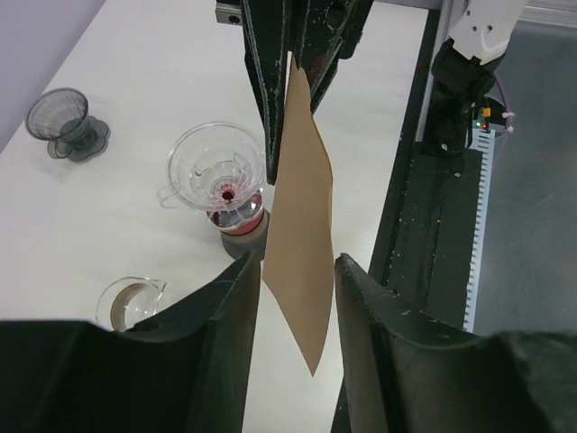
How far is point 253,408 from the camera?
468 millimetres

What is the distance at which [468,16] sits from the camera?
0.453m

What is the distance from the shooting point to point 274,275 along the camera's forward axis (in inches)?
7.40

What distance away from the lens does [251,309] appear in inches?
4.99

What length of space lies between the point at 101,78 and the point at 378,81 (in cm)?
55.2

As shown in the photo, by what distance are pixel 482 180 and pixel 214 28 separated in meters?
0.610

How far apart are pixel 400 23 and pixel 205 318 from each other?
800mm

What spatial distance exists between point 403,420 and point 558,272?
0.582 m

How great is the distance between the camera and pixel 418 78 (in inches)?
26.06

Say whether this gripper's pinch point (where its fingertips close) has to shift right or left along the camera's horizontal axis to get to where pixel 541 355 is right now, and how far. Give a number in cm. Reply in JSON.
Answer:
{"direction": "right", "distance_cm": 2.2}

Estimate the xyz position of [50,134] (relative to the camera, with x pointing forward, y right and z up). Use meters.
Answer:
(0.587, -0.410, 0.138)

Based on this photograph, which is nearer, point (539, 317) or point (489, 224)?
point (539, 317)

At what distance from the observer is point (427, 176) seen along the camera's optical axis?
57.9 cm

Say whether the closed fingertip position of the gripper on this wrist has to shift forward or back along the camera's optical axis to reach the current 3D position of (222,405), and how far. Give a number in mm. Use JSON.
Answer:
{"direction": "back", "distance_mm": 69}

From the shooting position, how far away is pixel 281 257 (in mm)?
177

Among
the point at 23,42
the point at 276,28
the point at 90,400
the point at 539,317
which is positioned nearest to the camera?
the point at 90,400

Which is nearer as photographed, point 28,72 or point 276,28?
point 276,28

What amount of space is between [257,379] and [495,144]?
53.6 cm

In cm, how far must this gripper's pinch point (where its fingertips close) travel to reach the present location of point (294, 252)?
1.6

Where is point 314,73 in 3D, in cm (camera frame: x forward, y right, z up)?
(14.8, 0.9, 6.0)

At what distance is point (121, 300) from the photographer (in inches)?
17.24

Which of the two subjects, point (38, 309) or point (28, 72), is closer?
point (38, 309)

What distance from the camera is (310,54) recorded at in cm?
14.4

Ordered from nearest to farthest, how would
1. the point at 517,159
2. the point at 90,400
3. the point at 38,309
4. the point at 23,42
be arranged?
1. the point at 90,400
2. the point at 38,309
3. the point at 517,159
4. the point at 23,42

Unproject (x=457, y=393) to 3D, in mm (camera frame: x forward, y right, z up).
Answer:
(41, 20, -21)

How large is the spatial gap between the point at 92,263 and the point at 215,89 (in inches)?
15.04

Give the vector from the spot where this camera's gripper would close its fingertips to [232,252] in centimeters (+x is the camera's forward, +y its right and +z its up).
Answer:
(38.2, -9.3, -3.4)
